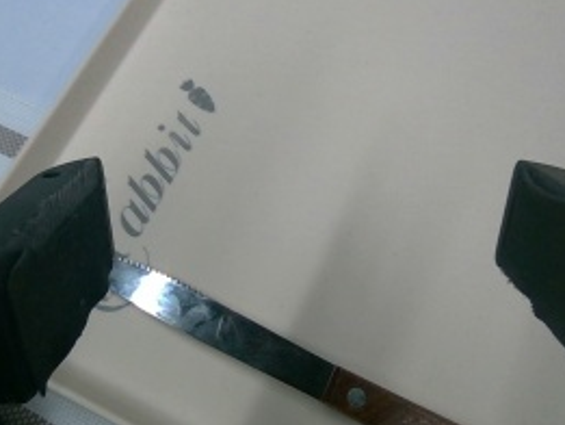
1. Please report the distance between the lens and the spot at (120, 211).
approximately 7.4 inches
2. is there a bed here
no
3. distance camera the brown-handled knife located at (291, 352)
approximately 6.7 inches
